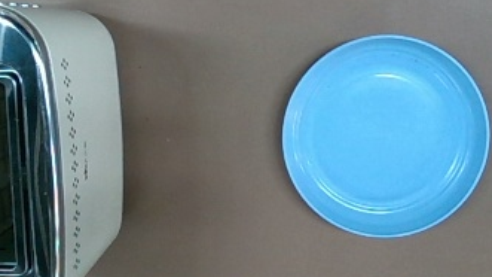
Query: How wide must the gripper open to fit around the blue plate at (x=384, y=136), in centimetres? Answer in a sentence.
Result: Side to side, the width of the blue plate at (x=384, y=136) is about 20.0 cm.
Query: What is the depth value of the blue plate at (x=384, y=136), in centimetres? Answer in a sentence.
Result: The camera is separated from the blue plate at (x=384, y=136) by 57.0 cm.
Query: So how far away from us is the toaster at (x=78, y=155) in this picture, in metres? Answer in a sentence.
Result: The camera is separated from the toaster at (x=78, y=155) by 0.450 m.
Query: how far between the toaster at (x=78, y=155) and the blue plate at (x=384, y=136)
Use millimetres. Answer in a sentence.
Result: Taking depth into account, the toaster at (x=78, y=155) and the blue plate at (x=384, y=136) are 292 mm apart.
